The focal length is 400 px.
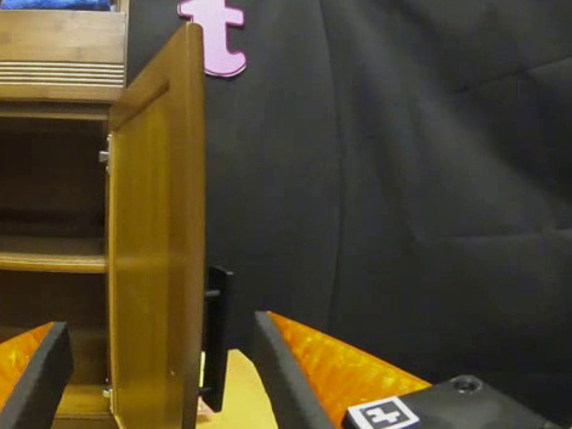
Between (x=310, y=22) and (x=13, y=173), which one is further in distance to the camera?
(x=310, y=22)

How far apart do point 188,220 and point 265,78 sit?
0.99m

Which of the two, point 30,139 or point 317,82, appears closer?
point 30,139

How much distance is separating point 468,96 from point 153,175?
34.26 inches

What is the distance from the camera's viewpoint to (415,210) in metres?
1.00

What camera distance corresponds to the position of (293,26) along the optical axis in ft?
3.82

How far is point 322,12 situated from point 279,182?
74.5 cm

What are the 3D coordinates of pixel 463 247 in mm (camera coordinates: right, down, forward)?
(440, 102, 883)

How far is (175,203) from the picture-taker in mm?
254

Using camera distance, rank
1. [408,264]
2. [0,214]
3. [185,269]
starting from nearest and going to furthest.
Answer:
[185,269] → [0,214] → [408,264]

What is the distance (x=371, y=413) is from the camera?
0.287 ft

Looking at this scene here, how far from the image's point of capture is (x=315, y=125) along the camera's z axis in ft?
3.85

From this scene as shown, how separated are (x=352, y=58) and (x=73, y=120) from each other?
981 millimetres

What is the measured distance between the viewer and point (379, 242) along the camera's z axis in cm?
108.6

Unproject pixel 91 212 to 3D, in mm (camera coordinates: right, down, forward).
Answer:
(-446, 2, 821)

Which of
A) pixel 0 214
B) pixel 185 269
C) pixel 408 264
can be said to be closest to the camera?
pixel 185 269

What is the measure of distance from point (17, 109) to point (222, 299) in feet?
1.29

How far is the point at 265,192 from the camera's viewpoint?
110.9 cm

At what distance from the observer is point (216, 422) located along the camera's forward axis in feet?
2.23

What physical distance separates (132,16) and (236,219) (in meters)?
0.73

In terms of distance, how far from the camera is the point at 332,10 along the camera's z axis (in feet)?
4.05

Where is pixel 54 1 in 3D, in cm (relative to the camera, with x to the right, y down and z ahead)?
(-33.7, -37.4, 43.5)

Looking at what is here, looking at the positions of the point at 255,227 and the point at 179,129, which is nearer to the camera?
the point at 179,129
